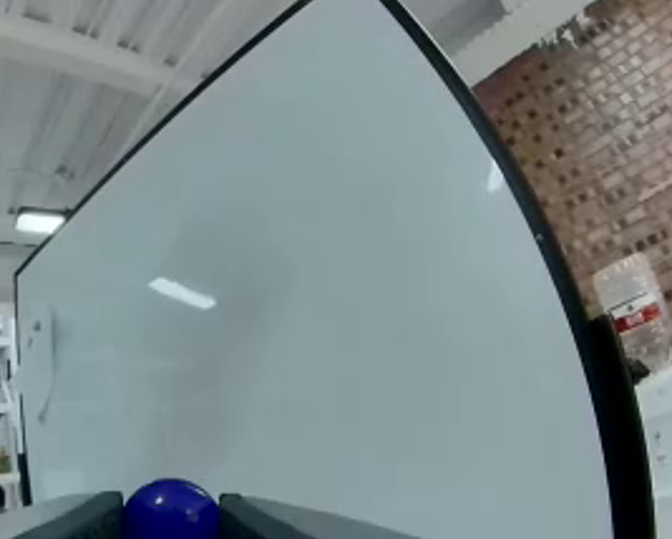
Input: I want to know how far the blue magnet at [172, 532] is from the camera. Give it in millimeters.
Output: 81 mm
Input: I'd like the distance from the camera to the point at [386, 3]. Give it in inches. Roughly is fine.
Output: 23 in
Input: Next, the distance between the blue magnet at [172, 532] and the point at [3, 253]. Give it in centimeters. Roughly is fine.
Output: 369 cm
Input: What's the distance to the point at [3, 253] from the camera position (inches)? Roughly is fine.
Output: 97 in
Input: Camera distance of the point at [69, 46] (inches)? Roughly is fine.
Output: 57 in
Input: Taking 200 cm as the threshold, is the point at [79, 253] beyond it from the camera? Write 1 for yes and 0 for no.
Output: 0
